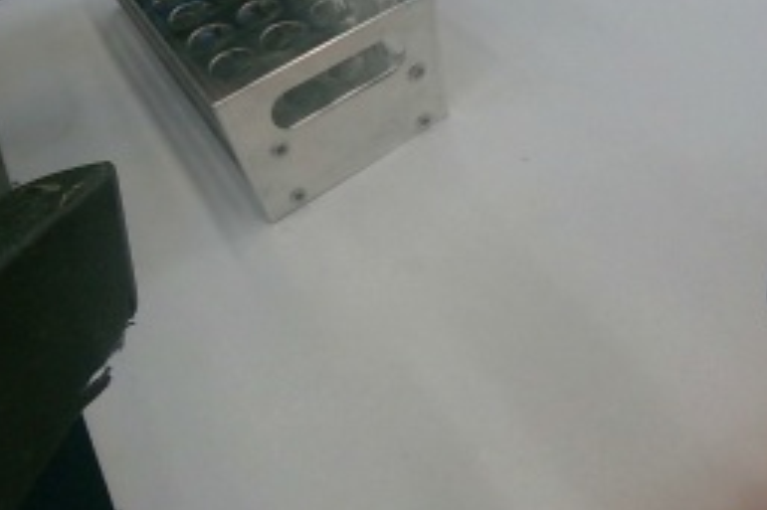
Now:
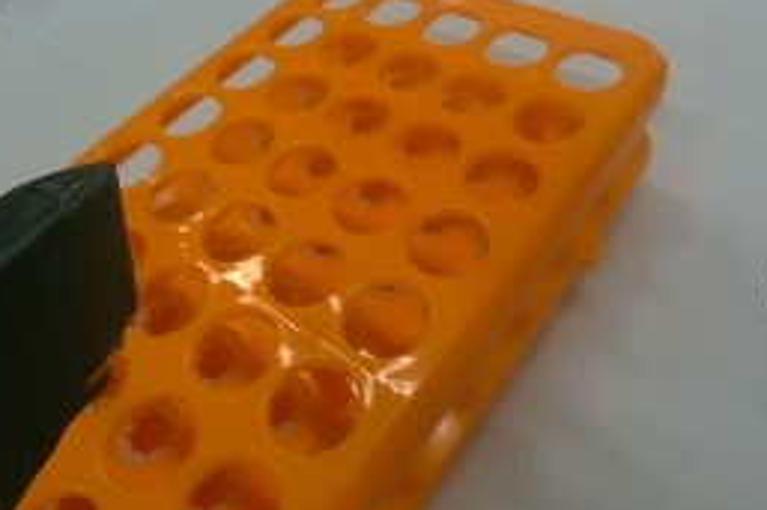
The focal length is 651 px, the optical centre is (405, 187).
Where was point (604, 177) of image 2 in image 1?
out of view
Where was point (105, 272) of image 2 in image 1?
on the gripper
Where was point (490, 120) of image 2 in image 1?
out of view
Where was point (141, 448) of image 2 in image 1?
out of view
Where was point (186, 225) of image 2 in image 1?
out of view
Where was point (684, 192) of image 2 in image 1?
out of view
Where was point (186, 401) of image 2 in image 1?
out of view
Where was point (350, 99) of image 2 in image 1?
out of view
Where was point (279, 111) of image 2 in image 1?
out of view
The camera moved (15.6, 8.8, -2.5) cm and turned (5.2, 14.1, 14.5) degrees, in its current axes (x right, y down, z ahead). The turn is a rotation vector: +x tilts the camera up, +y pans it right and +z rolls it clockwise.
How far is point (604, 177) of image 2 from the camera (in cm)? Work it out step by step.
Same point in image 1: out of view, so can't triangulate
Estimated depth ≈ 15.9 cm
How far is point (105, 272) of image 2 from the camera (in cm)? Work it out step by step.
Same point in image 1: it moves with the camera, so can't triangulate
Estimated depth ≈ 8.0 cm
